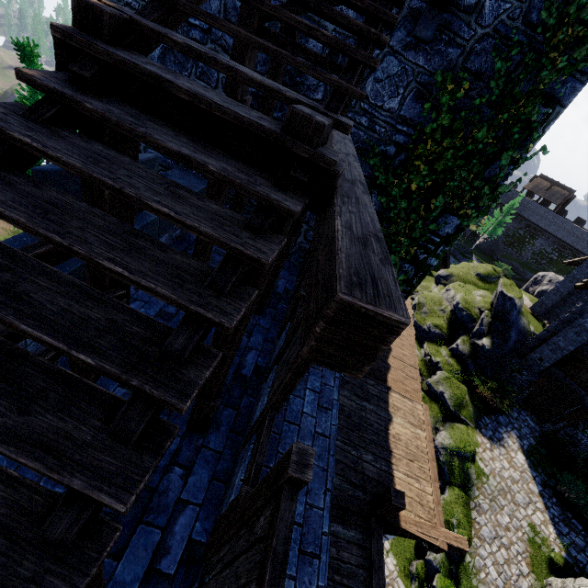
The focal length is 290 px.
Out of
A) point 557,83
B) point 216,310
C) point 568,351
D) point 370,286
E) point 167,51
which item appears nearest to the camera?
point 370,286

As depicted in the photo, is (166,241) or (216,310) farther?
(166,241)

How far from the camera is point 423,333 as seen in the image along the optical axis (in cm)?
2016

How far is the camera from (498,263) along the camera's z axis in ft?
155

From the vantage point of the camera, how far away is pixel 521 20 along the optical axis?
188 inches

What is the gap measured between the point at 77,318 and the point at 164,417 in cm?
321

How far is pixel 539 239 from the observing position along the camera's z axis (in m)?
48.8

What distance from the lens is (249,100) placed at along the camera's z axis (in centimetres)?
430

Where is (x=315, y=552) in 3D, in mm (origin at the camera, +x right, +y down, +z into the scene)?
(195, 2338, 2658)

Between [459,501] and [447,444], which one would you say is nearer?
[459,501]

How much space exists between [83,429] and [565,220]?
63088mm

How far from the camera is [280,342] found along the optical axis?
473 centimetres

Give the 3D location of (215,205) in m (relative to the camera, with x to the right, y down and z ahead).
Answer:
(-0.46, -0.52, 1.73)

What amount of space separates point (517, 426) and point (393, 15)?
20503 millimetres

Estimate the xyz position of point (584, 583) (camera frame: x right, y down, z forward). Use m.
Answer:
(10.38, 10.34, 10.49)

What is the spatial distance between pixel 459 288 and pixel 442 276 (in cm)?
300

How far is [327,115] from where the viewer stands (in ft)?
6.39

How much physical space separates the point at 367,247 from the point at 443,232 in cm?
637

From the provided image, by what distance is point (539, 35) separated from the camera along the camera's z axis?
189 inches

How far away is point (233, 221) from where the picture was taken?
5.49 ft

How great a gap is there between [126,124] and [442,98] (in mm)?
5813

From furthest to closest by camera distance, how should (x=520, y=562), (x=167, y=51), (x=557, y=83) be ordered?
1. (x=520, y=562)
2. (x=167, y=51)
3. (x=557, y=83)

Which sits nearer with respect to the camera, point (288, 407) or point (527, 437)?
point (288, 407)
